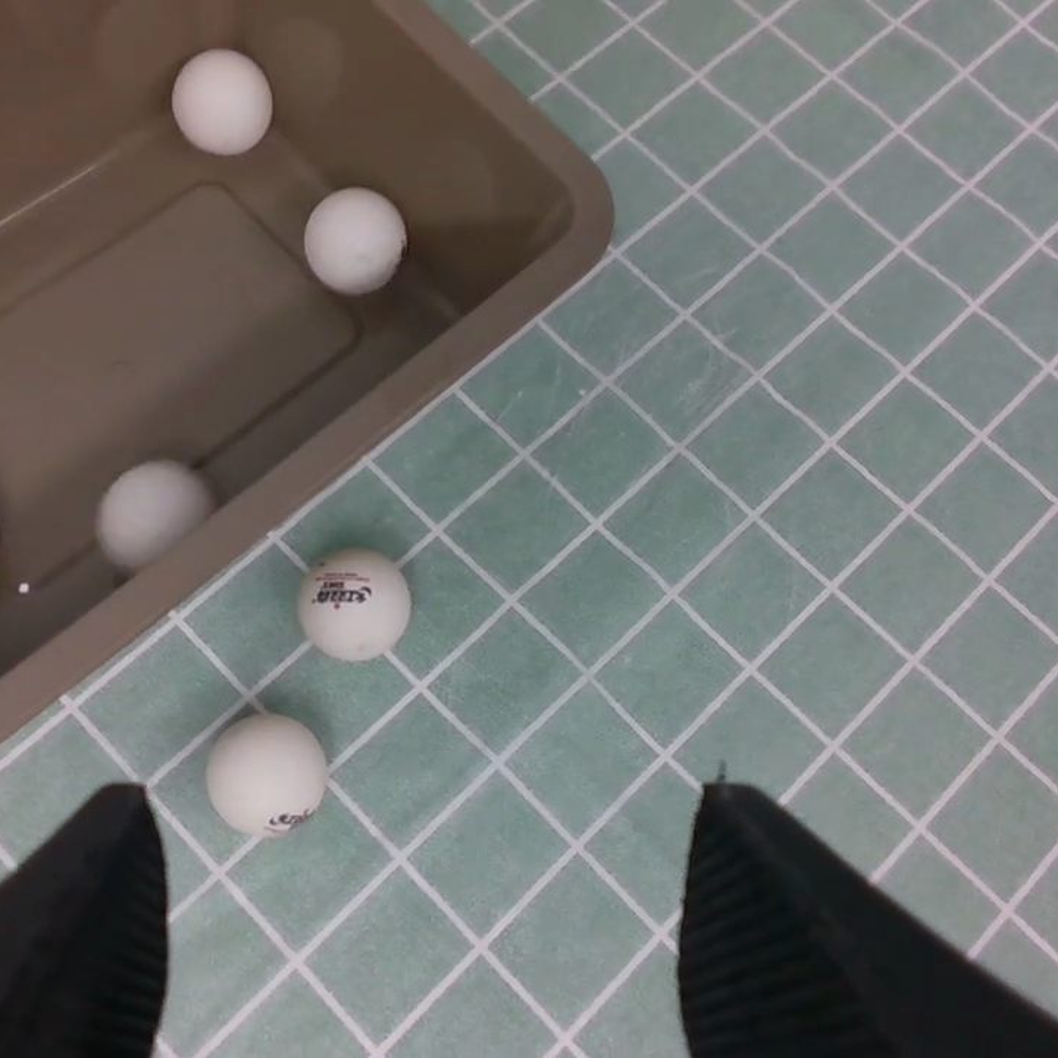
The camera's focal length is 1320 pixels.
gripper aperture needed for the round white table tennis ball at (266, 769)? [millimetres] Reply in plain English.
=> The real width of the round white table tennis ball at (266, 769) is roughly 39 mm.
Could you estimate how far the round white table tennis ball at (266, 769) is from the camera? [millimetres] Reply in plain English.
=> The depth at the round white table tennis ball at (266, 769) is 427 mm.
